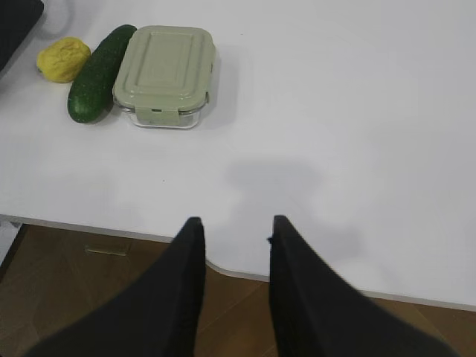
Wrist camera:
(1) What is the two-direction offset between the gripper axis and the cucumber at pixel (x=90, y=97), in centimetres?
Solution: left 16.6; down 3.3
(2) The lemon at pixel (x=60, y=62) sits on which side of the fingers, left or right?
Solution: left
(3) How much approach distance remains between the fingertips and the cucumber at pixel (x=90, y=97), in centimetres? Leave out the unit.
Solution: 33.3
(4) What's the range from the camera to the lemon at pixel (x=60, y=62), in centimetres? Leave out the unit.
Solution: 47.0
